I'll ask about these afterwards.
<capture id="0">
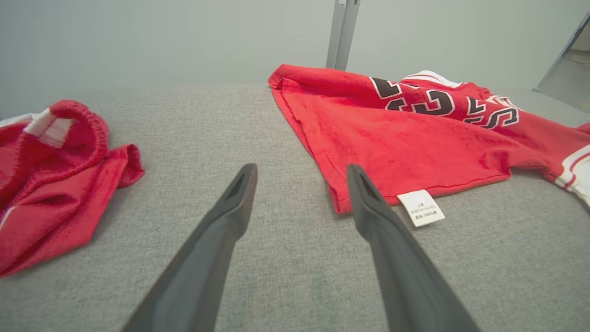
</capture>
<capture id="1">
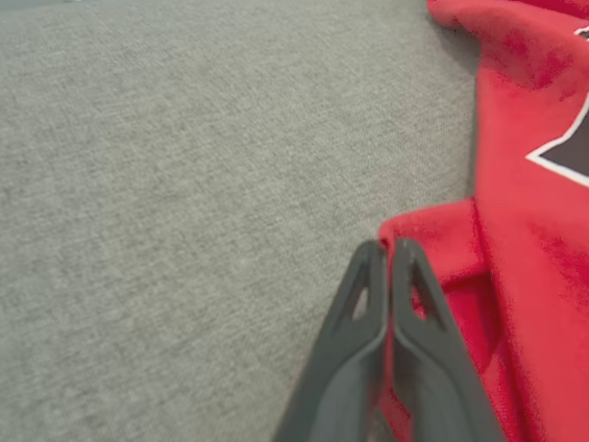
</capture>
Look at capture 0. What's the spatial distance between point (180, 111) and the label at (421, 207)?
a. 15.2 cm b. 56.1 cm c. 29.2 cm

c.

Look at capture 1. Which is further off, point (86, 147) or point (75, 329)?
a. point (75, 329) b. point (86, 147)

b.

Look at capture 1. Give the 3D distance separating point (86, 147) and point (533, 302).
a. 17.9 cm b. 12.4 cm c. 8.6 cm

b.

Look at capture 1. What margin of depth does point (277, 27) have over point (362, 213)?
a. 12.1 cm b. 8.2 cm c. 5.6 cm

b.

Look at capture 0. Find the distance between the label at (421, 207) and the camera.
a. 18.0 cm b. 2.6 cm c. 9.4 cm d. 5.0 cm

a.

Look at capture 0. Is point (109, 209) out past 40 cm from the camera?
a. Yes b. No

b.

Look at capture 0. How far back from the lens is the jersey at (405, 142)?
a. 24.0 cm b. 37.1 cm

a.

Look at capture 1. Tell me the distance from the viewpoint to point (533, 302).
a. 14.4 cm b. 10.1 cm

b.

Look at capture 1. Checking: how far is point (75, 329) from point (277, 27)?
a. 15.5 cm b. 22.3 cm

a.

